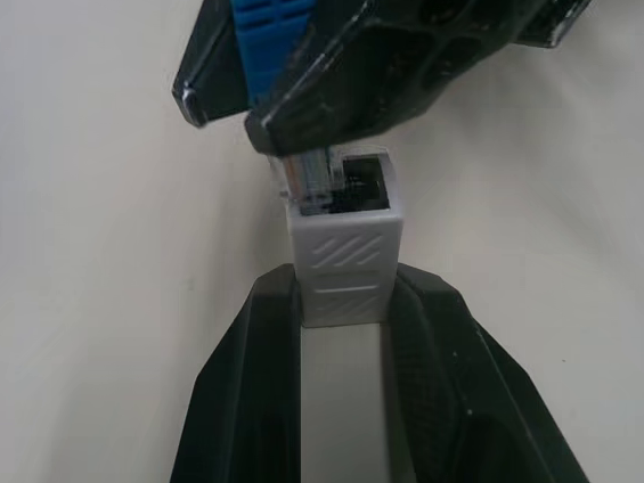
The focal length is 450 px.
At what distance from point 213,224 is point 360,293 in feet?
0.172

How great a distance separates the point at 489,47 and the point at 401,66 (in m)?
0.015

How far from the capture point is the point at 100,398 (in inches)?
3.74

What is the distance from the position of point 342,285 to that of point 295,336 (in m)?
0.020

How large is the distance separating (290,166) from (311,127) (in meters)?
0.010

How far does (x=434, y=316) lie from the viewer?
0.240 feet

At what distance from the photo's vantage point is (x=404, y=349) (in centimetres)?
8.2

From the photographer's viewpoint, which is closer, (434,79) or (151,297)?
(434,79)

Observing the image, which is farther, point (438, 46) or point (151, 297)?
point (151, 297)

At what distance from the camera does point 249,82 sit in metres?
0.071

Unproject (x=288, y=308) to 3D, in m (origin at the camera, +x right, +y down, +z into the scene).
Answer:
(-0.006, 0.011, 0.075)

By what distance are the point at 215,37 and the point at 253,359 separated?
50mm

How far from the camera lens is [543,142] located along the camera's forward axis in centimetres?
12.8

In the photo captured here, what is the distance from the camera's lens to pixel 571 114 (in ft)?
0.435

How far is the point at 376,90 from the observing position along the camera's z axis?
0.064 metres

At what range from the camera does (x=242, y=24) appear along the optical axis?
2.60 inches

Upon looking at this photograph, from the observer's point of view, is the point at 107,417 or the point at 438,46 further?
the point at 107,417

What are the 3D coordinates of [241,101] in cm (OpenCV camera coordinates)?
(-1.3, -2.3, 7.3)

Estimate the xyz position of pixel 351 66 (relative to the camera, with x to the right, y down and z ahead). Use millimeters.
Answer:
(4, -24, 62)

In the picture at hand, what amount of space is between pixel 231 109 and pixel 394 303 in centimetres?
4.8

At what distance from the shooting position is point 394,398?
0.306ft
